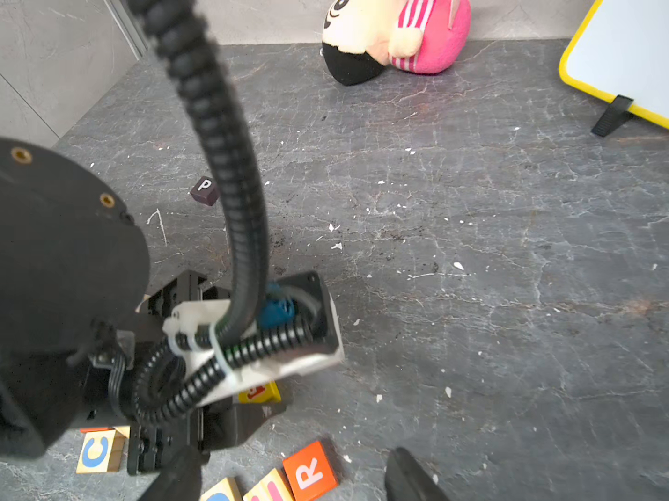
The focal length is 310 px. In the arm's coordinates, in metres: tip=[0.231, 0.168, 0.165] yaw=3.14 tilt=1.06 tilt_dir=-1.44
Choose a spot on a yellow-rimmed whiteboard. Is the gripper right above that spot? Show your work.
Yellow-rimmed whiteboard: at (667, 53)
Going straight down, the gripper lands at: (348, 483)
Error right in the image ≈ 0.294 m
Error up in the image ≈ 0.283 m
Image right, in the arm's axes = (cos(yaw), sin(yaw)) = (cos(3.14), sin(3.14)) = (-1.000, 0.002)
Image up, in the arm's axes = (-sin(yaw), cos(yaw)) = (-0.002, -1.000)
Move = error right × image right + error up × image up = 0.294 × (-1.000, 0.002) + 0.283 × (-0.002, -1.000) = (-0.295, -0.282) m
Target = tip + move = (0.231, 0.168) + (-0.295, -0.282) = (-0.064, -0.114) m
Length of the move = √((-0.295)² + (-0.282)²) = 0.408 m
Lined up (within 0.02 m)? 0.408 ≥ 0.02, so no
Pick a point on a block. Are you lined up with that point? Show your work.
Block: at (308, 468)
Going straight down, the gripper lands at: (348, 483)
Error right in the image ≈ -0.026 m
Error up in the image ≈ 0.007 m
Image right, in the arm's axes = (cos(yaw), sin(yaw)) = (cos(3.14), sin(3.14)) = (-1.000, 0.002)
Image up, in the arm's axes = (-sin(yaw), cos(yaw)) = (-0.002, -1.000)
Move = error right × image right + error up × image up = -0.026 × (-1.000, 0.002) + 0.007 × (-0.002, -1.000) = (0.026, -0.007) m
Target = tip + move = (0.231, 0.168) + (0.026, -0.007) = (0.257, 0.161) m
Length of the move = √(0.026² + (-0.007)²) = 0.027 m
Lined up (within 0.02 m)? 0.027 ≥ 0.02, so no
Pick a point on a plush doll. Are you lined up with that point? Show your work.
Plush doll: at (405, 33)
Going straight down, the gripper lands at: (348, 483)
Error right in the image ≈ 0.108 m
Error up in the image ≈ 0.421 m
Image right, in the arm's axes = (cos(yaw), sin(yaw)) = (cos(3.14), sin(3.14)) = (-1.000, 0.002)
Image up, in the arm's axes = (-sin(yaw), cos(yaw)) = (-0.002, -1.000)
Move = error right × image right + error up × image up = 0.108 × (-1.000, 0.002) + 0.421 × (-0.002, -1.000) = (-0.109, -0.421) m
Target = tip + move = (0.231, 0.168) + (-0.109, -0.421) = (0.122, -0.253) m
Length of the move = √((-0.109)² + (-0.421)²) = 0.435 m
Lined up (within 0.02 m)? 0.435 ≥ 0.02, so no
